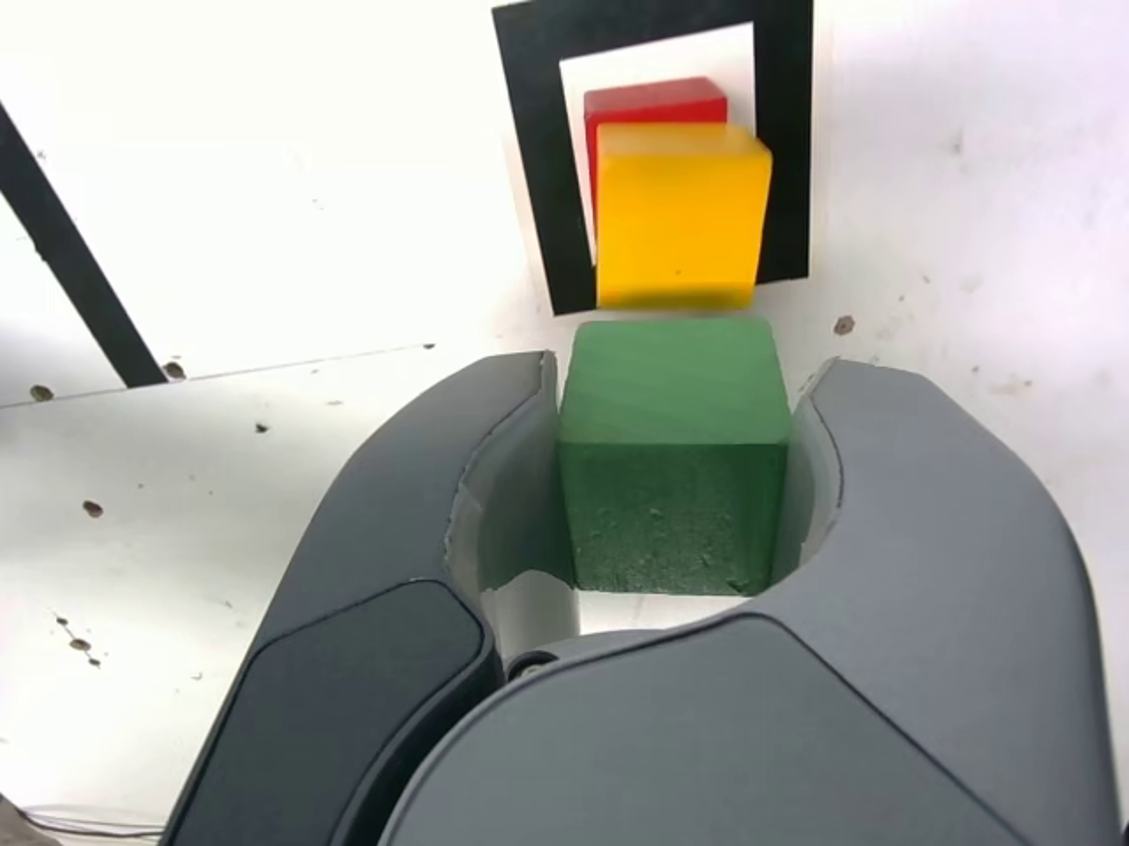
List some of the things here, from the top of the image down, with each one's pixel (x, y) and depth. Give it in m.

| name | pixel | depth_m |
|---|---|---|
| red cube | [692, 99] | 0.192 |
| yellow cube | [681, 207] | 0.162 |

